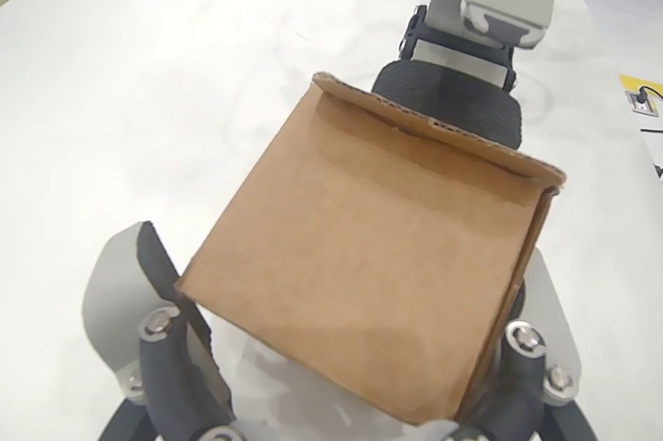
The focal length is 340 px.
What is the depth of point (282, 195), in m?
0.104
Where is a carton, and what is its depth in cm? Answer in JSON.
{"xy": [370, 277], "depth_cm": 9.4}
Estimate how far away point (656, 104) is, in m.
1.290
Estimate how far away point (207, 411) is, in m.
0.067
